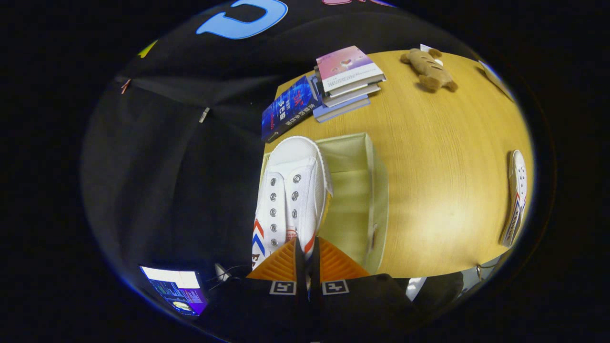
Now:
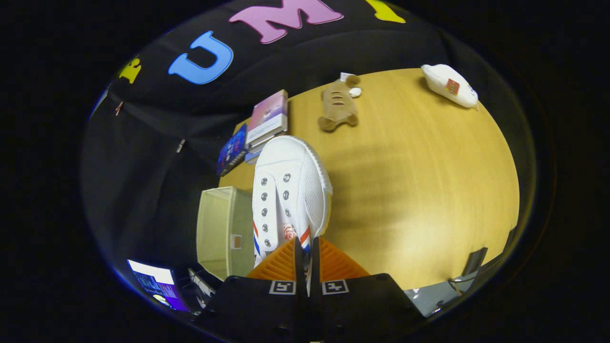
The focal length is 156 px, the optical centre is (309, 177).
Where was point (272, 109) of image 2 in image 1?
[353, 59]
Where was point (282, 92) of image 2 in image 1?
[354, 48]
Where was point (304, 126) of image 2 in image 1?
[393, 82]
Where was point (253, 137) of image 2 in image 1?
[335, 85]
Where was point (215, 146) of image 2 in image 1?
[249, 113]
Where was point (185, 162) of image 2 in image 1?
[211, 133]
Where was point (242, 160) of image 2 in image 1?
[308, 117]
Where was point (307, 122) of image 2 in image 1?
[396, 80]
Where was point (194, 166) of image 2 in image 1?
[223, 137]
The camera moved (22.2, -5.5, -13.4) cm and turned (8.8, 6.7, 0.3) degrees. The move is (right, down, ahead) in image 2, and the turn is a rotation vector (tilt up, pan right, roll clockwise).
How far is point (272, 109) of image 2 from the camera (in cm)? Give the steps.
Same point in image 1: (353, 59)
Lens distortion: too large to triangulate
Estimated depth ≈ 52.1 cm
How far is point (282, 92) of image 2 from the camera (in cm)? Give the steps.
Same point in image 1: (354, 48)
Lens distortion: too large to triangulate
Estimated depth ≈ 54.6 cm
